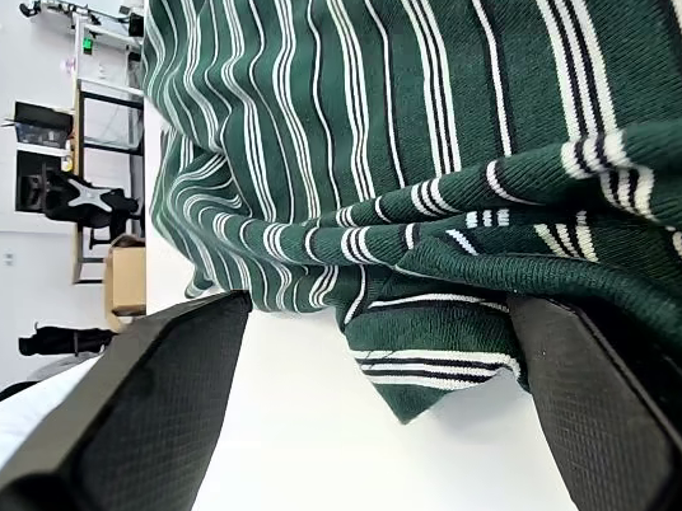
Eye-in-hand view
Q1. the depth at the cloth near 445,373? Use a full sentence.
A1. The cloth near 445,373 sits 9.3 cm from the camera.

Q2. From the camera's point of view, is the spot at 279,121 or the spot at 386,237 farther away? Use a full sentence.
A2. Of the spot at 386,237 and the spot at 279,121, the one with the larger depth is the spot at 279,121.

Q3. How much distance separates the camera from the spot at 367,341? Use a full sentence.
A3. The range from the camera to the spot at 367,341 is 10.9 cm.

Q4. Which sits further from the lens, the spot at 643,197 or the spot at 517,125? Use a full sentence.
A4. Comparing the spot at 643,197 and the spot at 517,125, the more distant object is the spot at 517,125.

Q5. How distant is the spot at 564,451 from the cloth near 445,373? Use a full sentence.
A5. Measured in 3D, the distance from the cloth near 445,373 to the spot at 564,451 is 3.0 cm.

